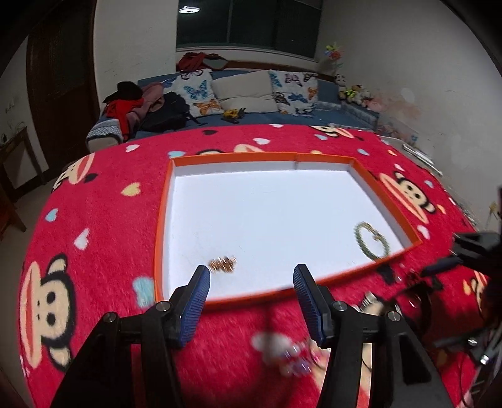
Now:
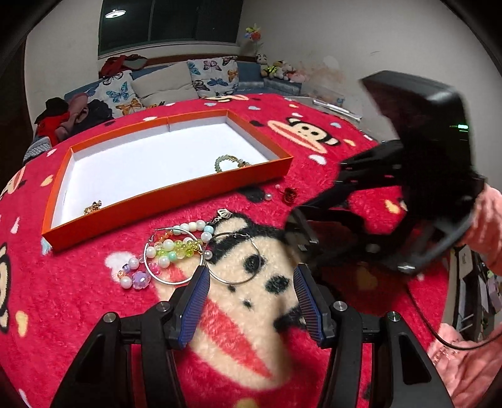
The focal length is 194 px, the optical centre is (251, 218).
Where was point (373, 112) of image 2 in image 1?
[445, 157]
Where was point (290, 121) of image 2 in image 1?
[397, 176]
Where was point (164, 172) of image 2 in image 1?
[308, 233]
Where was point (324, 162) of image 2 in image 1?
[428, 235]
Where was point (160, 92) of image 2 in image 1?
[240, 98]
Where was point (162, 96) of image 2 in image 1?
[241, 102]
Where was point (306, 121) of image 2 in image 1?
[408, 178]
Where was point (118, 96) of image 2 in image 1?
[196, 93]
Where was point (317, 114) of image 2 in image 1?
[413, 168]
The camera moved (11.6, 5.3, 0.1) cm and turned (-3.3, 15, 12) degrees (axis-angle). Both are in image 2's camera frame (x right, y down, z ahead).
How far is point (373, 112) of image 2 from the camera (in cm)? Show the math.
In image 1: (445, 157)
Lens distortion: too large to triangulate
Depth by eye ≈ 143.8 cm
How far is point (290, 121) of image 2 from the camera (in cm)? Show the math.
In image 1: (397, 176)
Lens distortion: too large to triangulate
Depth by eye ≈ 41.0 cm
